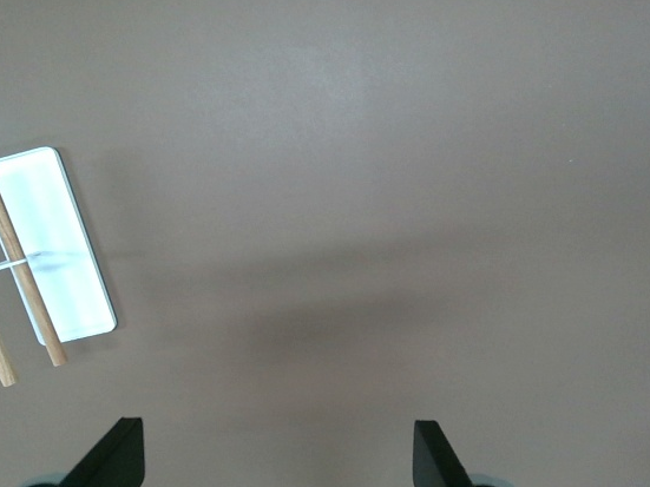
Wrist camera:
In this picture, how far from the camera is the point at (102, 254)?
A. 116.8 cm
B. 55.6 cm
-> B. 55.6 cm
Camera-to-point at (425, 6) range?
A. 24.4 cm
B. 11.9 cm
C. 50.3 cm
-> C. 50.3 cm
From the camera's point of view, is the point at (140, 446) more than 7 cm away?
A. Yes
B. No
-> A. Yes
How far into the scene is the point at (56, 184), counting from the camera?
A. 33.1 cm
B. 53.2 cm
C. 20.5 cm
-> B. 53.2 cm
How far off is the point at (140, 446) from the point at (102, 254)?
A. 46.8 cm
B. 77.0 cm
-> A. 46.8 cm
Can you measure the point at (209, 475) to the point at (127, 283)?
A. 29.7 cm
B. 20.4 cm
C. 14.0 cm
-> A. 29.7 cm
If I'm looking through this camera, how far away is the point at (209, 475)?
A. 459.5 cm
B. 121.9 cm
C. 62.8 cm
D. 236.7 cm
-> C. 62.8 cm
